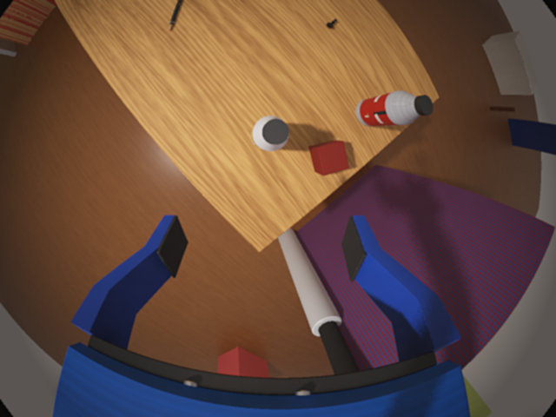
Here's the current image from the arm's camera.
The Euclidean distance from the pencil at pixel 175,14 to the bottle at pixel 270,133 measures 13.5 inches.
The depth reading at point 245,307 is 48.5 inches.
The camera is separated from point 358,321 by 19.3 inches.
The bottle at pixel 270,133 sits 8.8 inches from the camera.
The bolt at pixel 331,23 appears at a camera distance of 11.3 inches.
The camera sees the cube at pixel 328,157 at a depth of 13.3 inches.
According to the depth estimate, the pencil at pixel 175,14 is 9.5 inches from the camera.
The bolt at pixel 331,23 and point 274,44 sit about 5.0 inches from each other.
